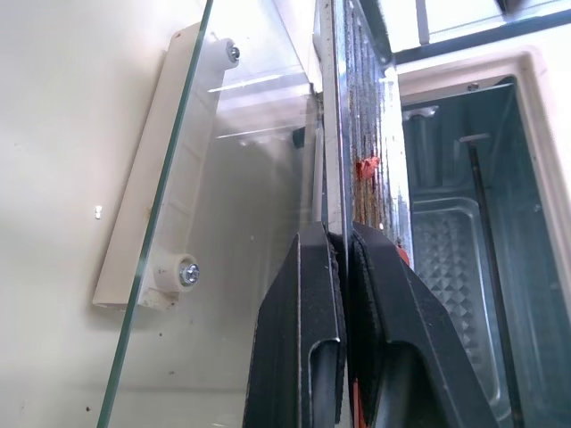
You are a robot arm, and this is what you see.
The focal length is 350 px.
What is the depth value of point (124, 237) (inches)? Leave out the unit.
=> 6.1
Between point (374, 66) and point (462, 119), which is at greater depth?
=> point (462, 119)
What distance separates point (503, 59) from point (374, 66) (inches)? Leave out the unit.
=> 4.2
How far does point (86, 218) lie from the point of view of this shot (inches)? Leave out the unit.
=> 5.5
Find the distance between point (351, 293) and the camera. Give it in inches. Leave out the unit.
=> 2.9
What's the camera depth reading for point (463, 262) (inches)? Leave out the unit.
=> 14.2
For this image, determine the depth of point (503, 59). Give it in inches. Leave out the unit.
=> 9.3
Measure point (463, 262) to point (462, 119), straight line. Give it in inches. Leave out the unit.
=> 6.1
